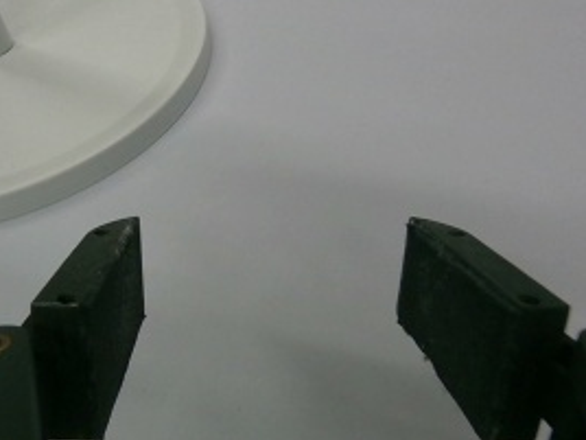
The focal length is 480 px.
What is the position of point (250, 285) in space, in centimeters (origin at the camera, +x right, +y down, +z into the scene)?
(-1.3, 2.0, 14.5)

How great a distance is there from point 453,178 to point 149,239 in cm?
10.7

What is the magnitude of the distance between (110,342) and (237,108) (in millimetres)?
139

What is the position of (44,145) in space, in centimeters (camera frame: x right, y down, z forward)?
(-9.3, -2.8, 16.7)

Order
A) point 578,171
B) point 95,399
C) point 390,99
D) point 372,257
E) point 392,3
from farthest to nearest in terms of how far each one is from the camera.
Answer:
point 392,3
point 390,99
point 578,171
point 372,257
point 95,399

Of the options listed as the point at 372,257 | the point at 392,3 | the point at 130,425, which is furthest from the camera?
the point at 392,3

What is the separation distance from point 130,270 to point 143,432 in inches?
2.16

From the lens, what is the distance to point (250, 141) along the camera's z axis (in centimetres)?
18.4

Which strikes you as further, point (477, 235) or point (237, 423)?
point (477, 235)

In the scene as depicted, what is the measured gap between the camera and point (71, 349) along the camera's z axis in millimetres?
64

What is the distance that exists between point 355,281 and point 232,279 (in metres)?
0.037

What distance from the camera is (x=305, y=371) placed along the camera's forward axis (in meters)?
0.130

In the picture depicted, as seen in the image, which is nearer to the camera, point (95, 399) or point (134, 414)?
point (95, 399)

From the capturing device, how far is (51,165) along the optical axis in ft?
0.528

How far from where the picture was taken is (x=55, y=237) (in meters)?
0.153

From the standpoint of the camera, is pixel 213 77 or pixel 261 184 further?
pixel 213 77

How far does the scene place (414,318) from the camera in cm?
9.8

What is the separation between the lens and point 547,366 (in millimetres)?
74

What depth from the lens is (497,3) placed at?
249 mm

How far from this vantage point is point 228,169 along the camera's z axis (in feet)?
0.573

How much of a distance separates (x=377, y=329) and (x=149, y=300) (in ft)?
0.220

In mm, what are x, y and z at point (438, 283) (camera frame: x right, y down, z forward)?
(26, 11, 89)

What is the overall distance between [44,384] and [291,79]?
17.1 centimetres
